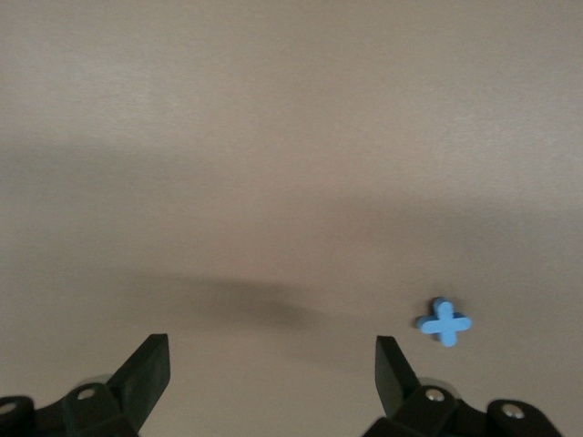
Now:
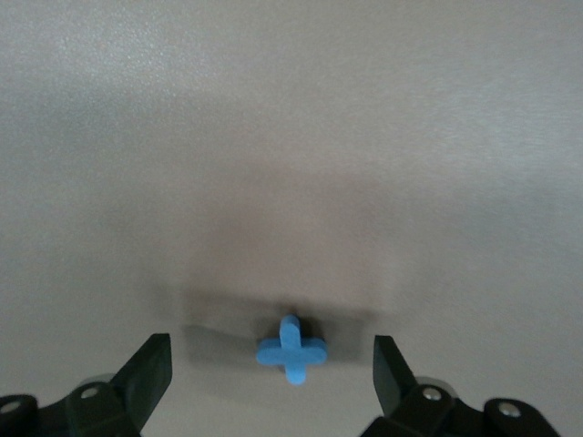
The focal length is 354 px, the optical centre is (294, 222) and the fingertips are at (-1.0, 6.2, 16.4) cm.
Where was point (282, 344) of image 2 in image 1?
[440, 317]
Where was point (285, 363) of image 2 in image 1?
[442, 331]
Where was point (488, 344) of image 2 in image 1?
out of view
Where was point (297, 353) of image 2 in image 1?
[450, 323]
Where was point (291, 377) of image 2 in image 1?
[446, 341]
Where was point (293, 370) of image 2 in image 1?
[447, 336]
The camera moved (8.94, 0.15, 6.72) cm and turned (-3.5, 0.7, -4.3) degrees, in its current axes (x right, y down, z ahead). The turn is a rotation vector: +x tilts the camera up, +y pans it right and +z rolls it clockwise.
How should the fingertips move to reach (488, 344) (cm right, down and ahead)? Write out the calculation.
Match in image 1: out of view, so can't triangulate
Depth by eye ~ 15.5 cm
Right of the camera = (x - centre x) * depth / focal length = (488 - 294) * 15.5 / 354 = 8.5 cm
Down from the camera = (y - centre y) * depth / focal length = (344 - 222) * 15.5 / 354 = 5.3 cm
Offset = (right, down, depth) - fingertips = (8.5, 5.3, 15.5) - (-1.0, 6.2, 16.4) = (9.5, -0.9, -0.9) cm
Between the fingers? no
